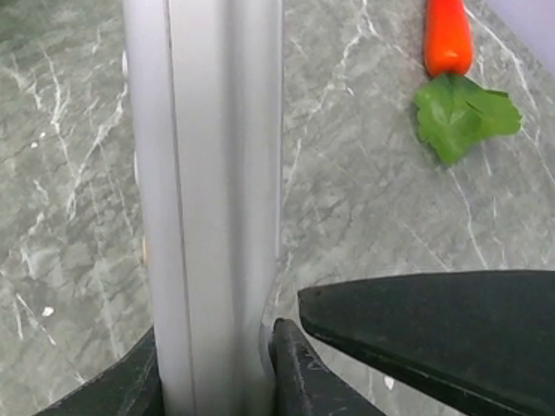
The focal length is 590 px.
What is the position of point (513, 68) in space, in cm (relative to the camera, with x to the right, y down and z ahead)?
(25.7, -15.1, 65.8)

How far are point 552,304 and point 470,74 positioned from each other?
54.0 centimetres

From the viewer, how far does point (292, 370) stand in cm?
10.4

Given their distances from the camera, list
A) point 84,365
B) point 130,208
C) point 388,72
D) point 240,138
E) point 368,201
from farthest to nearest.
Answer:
1. point 388,72
2. point 368,201
3. point 130,208
4. point 84,365
5. point 240,138

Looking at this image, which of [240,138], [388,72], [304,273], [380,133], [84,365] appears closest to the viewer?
[240,138]

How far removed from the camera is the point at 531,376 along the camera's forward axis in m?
0.11

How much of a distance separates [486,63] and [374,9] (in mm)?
136

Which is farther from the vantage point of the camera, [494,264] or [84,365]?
[494,264]

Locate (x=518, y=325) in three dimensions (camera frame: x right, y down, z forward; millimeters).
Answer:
(49, 24, 119)

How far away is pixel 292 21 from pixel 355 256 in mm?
235

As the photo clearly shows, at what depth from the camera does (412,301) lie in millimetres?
128

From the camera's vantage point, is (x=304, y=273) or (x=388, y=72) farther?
(x=388, y=72)

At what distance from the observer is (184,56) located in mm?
75

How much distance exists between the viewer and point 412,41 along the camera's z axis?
2.004ft

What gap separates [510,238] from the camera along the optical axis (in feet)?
1.76

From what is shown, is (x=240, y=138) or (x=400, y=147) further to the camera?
(x=400, y=147)

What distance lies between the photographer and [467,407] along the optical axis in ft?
0.36

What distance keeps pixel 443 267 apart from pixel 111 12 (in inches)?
13.54

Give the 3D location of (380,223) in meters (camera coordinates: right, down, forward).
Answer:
(0.085, 0.014, 0.488)

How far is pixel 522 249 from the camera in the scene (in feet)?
1.76

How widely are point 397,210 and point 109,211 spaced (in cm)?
23.8

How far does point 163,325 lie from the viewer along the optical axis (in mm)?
91

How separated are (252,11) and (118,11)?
448 mm
